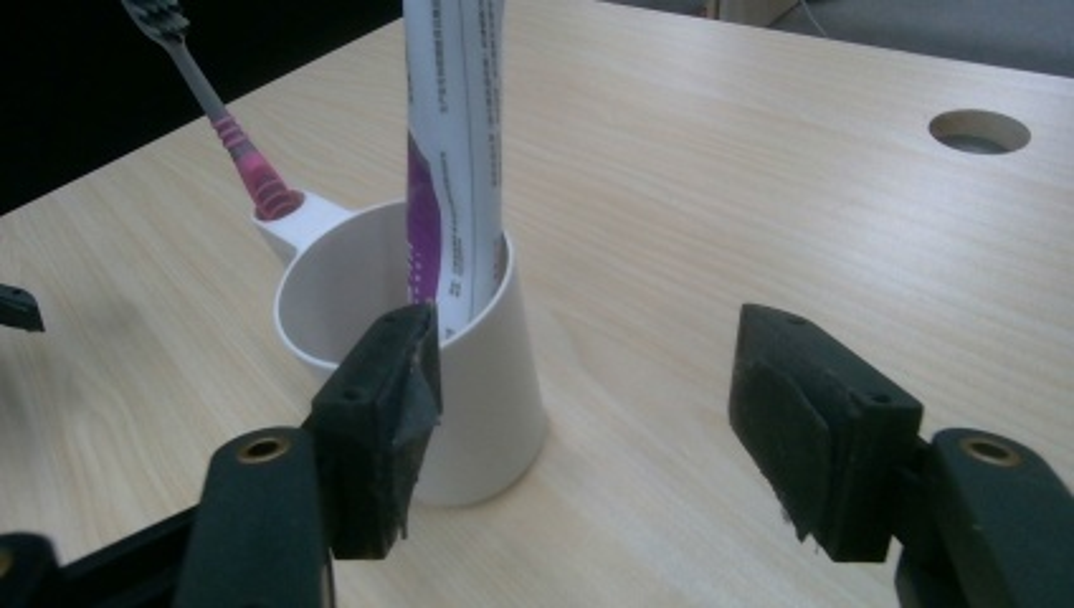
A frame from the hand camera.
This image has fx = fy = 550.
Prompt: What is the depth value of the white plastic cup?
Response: 0.196 meters

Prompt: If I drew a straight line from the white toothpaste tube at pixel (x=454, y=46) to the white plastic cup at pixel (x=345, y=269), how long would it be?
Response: 0.089 meters

